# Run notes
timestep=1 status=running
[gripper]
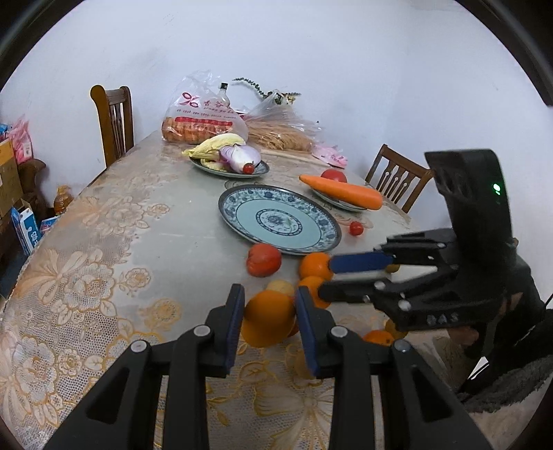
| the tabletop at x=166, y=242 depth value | 0.212 m. |
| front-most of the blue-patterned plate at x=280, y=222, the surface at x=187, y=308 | The surface at x=187, y=308. |
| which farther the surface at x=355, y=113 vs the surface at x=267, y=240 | The surface at x=355, y=113. |
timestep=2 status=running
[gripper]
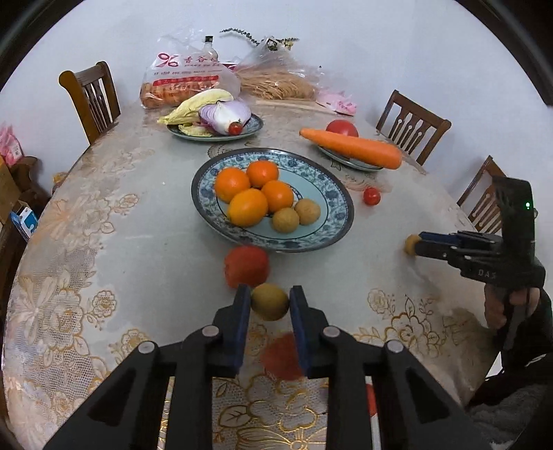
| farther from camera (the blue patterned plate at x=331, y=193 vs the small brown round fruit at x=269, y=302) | The blue patterned plate. |
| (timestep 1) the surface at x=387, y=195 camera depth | 1.139 m. |
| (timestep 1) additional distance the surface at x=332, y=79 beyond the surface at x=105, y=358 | 0.955 m. |
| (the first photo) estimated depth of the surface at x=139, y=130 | 0.950 m. |
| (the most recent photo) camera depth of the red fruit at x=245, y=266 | 0.142 m. |
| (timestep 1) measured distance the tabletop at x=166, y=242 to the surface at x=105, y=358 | 0.139 m. |
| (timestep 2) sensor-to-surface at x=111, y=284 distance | 0.138 m. |
